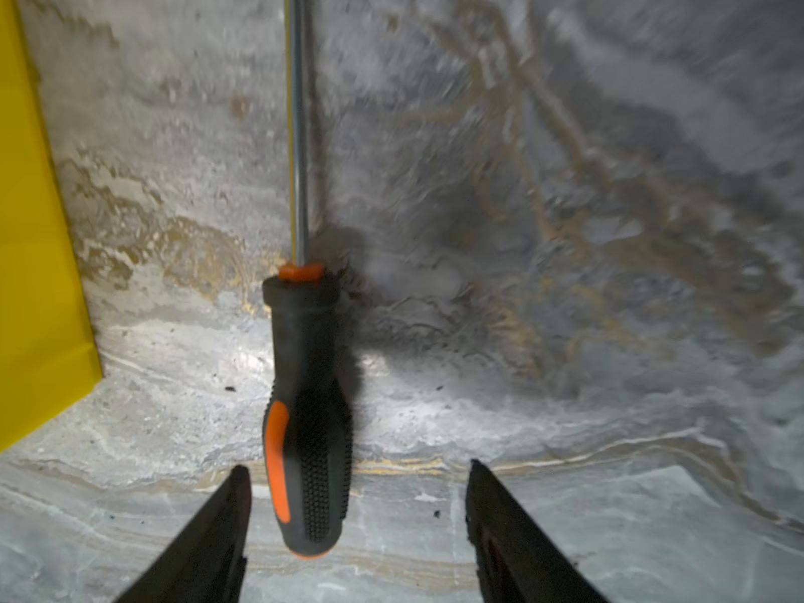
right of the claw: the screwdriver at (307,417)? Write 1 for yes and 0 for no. 0
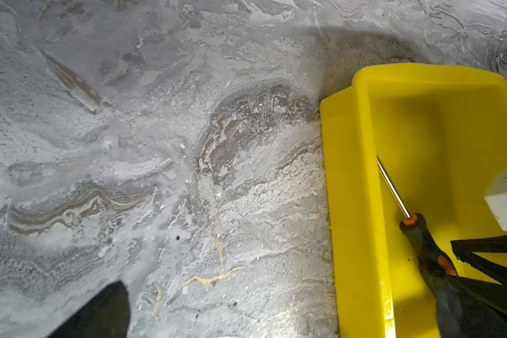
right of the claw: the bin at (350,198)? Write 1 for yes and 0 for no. 1
